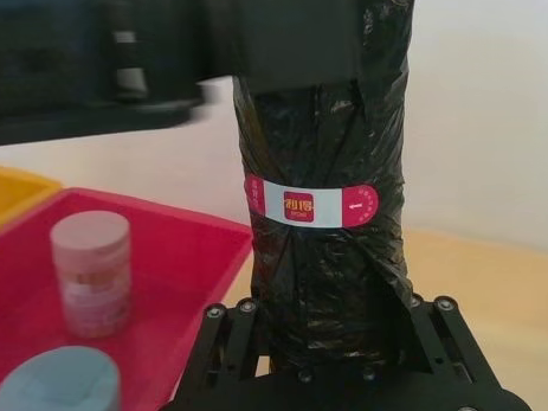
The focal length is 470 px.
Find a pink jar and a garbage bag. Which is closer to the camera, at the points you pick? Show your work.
Pink jar: at (89, 241), depth ≈ 30.8 cm
Garbage bag: at (328, 286), depth ≈ 12.9 cm
Depths: 12.9 < 30.8
Closer: garbage bag
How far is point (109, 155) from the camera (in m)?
0.496
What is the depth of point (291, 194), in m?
0.118
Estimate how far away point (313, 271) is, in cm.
12.7
